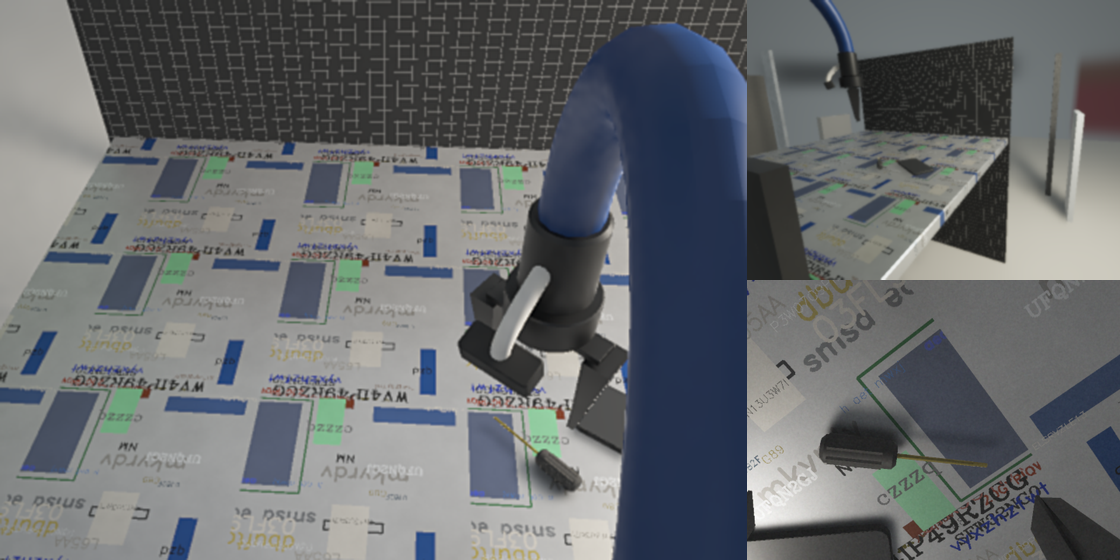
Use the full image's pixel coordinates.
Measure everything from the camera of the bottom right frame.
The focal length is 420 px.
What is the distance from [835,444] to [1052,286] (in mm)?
172

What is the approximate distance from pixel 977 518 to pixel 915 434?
8.5 cm

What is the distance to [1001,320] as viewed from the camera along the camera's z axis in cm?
27.3

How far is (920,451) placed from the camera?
0.985 ft

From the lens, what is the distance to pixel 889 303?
0.862 ft

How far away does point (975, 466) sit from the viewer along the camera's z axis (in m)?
0.308

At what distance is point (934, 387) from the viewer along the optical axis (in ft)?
0.934

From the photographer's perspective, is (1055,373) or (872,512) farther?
(872,512)

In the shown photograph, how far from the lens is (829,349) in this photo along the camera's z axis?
0.269 m

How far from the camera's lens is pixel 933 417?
11.50 inches

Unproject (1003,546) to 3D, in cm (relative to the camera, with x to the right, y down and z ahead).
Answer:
(5.6, 10.0, 33.5)

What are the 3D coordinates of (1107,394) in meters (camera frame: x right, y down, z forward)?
(0.121, -0.018, 0.297)

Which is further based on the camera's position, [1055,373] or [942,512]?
[942,512]

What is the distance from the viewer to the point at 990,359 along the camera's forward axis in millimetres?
281

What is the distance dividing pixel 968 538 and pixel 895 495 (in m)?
0.070

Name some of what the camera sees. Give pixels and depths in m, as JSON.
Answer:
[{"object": "screwdriver", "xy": [870, 452], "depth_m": 0.276}]

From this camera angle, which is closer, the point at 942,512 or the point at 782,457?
the point at 782,457

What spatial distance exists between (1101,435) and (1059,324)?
88 mm
